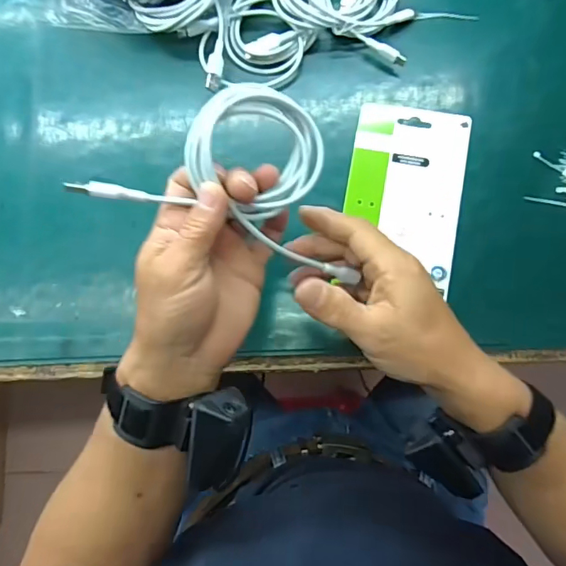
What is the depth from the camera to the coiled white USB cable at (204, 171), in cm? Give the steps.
Opposite edges: (64, 183), (359, 282)
True size across the view ≈ 20.5 cm
Size in pixels = sqrt((359 - 64)^2 + (282 - 183)^2) = 311 px
Focal length ≈ 470 px
Distance from the camera = focal length * true size / size in pixels = 470 * 20.5 / 311 = 31.0 cm
